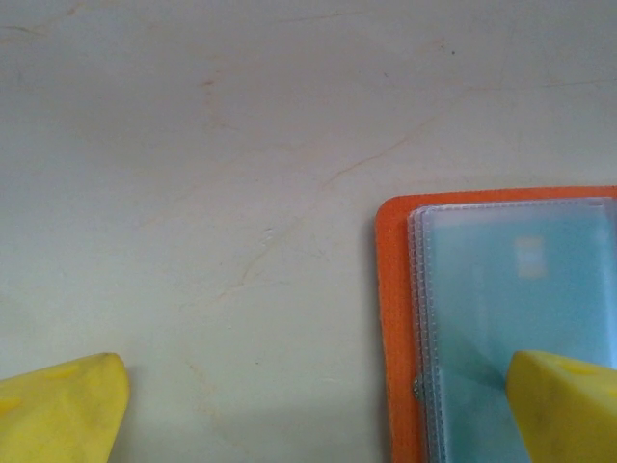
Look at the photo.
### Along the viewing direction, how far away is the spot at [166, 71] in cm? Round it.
About 11 cm

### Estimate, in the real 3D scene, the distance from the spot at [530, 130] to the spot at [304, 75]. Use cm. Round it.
About 7 cm

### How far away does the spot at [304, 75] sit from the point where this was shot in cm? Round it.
About 11 cm

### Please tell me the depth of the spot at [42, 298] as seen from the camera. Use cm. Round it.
About 10 cm

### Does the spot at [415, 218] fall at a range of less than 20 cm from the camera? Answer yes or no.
Yes

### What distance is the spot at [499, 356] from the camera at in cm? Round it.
About 10 cm

